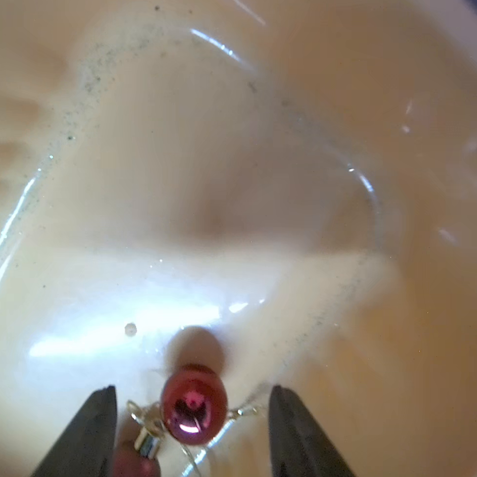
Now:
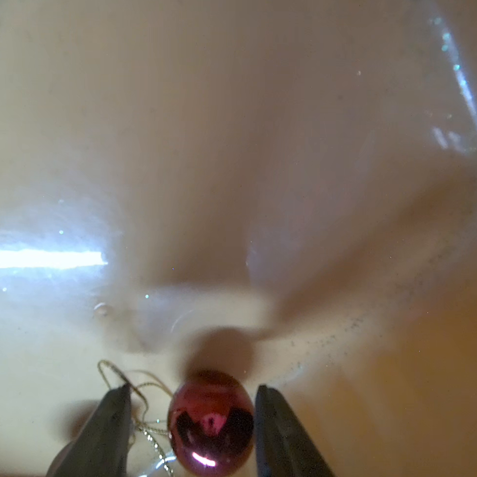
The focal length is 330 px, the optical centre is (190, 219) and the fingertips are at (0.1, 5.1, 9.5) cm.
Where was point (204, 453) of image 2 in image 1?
[188, 425]
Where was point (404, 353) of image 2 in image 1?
[358, 338]
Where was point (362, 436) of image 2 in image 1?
[333, 407]
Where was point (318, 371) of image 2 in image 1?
[299, 365]
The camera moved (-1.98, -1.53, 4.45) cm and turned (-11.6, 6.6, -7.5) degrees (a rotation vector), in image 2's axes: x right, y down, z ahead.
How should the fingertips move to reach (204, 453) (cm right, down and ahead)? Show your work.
In image 1: (188, 425)
Lens distortion: small
Without the rotation = (188, 425) rotated by (11.6, -6.6, 7.5) degrees = (131, 339)
Shift in y = 339 - 453 = -114 px
Pixels from centre = 339 - 219 = 120 px
Depth = (focal length * move down - pixels from centre * move ahead) / shift = (330 * (-1.53) - 120 * 4.45) / (-114) = (-504.9 - 534) / (-114) = -1038.9 / (-114) = 9.1 cm
Right of the camera: about 0.4 cm
Down from the camera: about 6.0 cm
Offset = (right, down, depth) - fingertips = (0.4, 6.0, 9.1) - (0.1, 5.1, 9.5) = (0.3, 0.9, -0.4) cm
Would the fingertips close on that exact spot? yes
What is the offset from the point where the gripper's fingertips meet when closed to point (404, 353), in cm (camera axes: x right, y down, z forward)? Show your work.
In image 1: (358, 338)
Lens distortion: small
Without the rotation = (358, 338) rotated by (11.6, -6.6, 7.5) degrees = (294, 279)
Shift in x = 294 - 404 = -110 px
Pixels from centre = 294 - 190 = 104 px
Depth = (focal length * move right - pixels from centre * move ahead) / shift = (330 * (-1.98) - 104 * 4.45) / (-110) = (-653.4 - 462.8) / (-110) = -1116.2 / (-110) = 10.1 cm
Right of the camera: about 6.5 cm
Down from the camera: about 3.9 cm
Offset = (right, down, depth) - fingertips = (6.5, 3.9, 10.1) - (0.1, 5.1, 9.5) = (6.4, -1.2, 0.6) cm
Would the fingertips close on that exact spot? no
